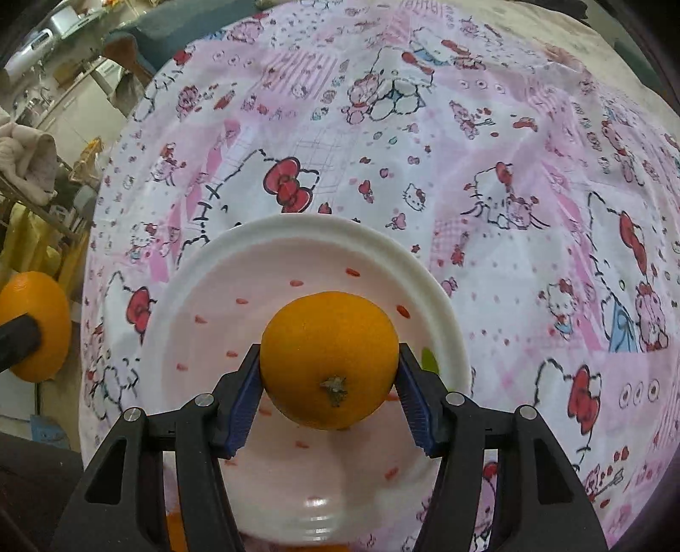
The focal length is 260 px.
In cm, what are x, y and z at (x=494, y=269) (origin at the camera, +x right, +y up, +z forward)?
(10.4, 0.8, 14.1)

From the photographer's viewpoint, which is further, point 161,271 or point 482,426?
point 161,271

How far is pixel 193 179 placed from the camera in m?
0.202

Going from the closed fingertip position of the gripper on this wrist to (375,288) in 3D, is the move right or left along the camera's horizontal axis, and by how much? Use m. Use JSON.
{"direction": "right", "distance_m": 0.025}

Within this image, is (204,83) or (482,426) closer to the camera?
(482,426)

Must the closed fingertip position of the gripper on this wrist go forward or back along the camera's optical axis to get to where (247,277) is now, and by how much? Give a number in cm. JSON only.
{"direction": "forward", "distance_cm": 3.9}

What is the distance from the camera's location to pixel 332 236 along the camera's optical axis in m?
0.154

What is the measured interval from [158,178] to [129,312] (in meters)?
0.132

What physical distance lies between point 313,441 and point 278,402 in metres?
0.060

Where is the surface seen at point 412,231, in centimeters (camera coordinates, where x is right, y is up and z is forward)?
(5.3, 3.3, 15.9)

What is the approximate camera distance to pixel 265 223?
0.160 metres

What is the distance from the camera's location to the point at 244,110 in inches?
8.67

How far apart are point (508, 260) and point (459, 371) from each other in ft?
0.271

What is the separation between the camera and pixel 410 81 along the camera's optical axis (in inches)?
7.31

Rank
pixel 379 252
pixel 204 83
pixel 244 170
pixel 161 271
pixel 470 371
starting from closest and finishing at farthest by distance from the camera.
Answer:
pixel 470 371 → pixel 379 252 → pixel 161 271 → pixel 244 170 → pixel 204 83

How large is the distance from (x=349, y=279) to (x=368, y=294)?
0.049 ft

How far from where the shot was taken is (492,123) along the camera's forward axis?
0.602 ft

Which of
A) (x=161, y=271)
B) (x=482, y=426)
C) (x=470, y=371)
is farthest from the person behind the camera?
(x=161, y=271)

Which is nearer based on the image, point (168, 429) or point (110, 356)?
point (168, 429)

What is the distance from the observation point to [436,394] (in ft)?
0.257

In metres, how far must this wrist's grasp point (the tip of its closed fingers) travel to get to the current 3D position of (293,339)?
0.042

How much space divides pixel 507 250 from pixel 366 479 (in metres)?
0.164

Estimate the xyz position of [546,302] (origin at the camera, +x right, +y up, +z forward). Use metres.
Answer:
(0.134, -0.012, 0.121)

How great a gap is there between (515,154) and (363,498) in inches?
10.17

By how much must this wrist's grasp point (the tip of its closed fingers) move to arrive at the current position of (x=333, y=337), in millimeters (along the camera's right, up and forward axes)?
(0, 17, -38)

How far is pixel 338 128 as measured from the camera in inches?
7.98

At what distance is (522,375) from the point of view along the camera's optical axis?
0.112 metres
